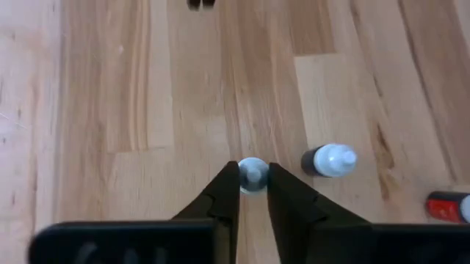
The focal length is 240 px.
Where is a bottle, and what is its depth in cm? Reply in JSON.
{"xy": [330, 160], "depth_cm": 11.7}
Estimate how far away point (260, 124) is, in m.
0.161
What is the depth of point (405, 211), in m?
0.153
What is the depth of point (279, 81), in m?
0.167
